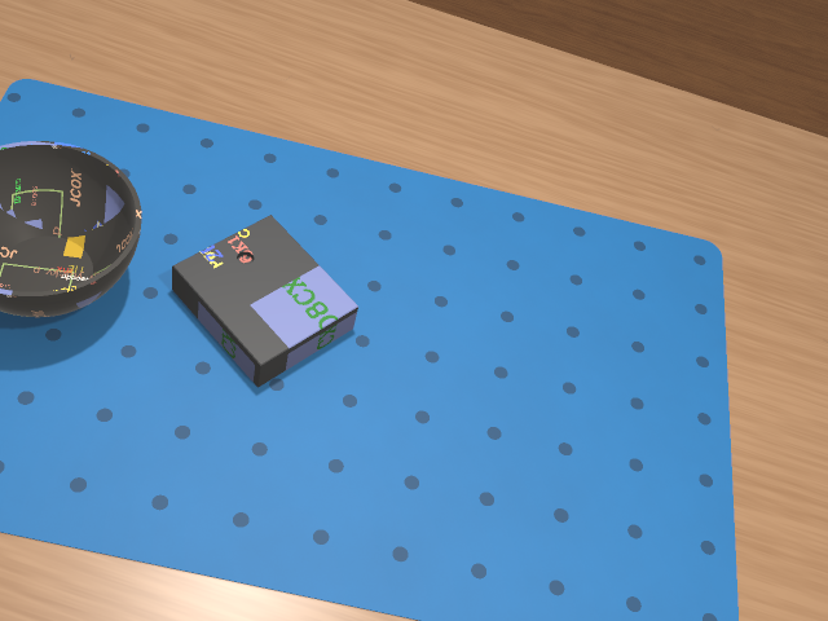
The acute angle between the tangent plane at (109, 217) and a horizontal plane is 60°.
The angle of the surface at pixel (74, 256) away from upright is 90°.
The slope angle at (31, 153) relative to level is 84°.
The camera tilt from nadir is 37°.
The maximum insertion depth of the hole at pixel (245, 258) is 0.4 cm.
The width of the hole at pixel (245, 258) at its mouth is 0.9 cm.
